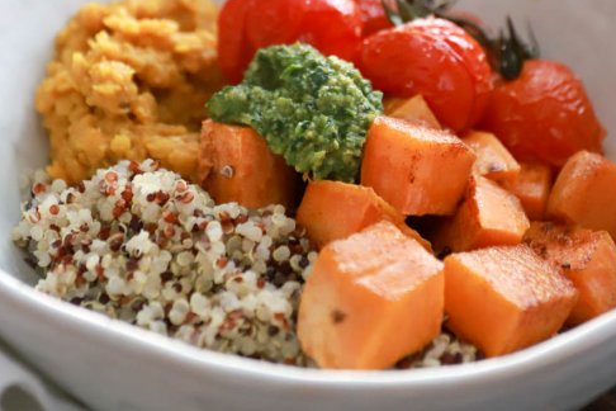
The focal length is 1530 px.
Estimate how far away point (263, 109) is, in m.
0.34
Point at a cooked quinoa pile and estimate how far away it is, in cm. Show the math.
Location: (180, 263)
Edge pixels: (24, 209), (473, 358)
Span in pixels = sqrt((473 - 24)**2 + (358 - 209)**2) = 473 px
True span ~ 9.8 cm
Depth = focal length * true span / span in pixels = 1530 * 9.8 / 473 = 31.7 cm
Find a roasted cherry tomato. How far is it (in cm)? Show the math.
Location: (287, 19)
Edge pixels: (218, 33), (356, 6)
Span in pixels = sqrt((356 - 218)**2 + (33 - 6)**2) = 141 px
True span ~ 3.5 cm
Depth = focal length * true span / span in pixels = 1530 * 3.5 / 141 = 38.0 cm
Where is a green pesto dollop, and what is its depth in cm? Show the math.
Location: (303, 109)
Edge pixels: (226, 86), (365, 136)
Span in pixels = sqrt((365 - 226)**2 + (136 - 86)**2) = 148 px
True span ~ 3.3 cm
Depth = focal length * true span / span in pixels = 1530 * 3.3 / 148 = 34.1 cm
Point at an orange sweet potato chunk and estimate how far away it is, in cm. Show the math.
Location: (370, 301)
Edge pixels: (307, 354), (429, 253)
Span in pixels = sqrt((429 - 307)**2 + (354 - 253)**2) = 158 px
True span ~ 3.0 cm
Depth = focal length * true span / span in pixels = 1530 * 3.0 / 158 = 29.1 cm
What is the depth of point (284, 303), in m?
0.31
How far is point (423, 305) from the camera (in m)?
0.29
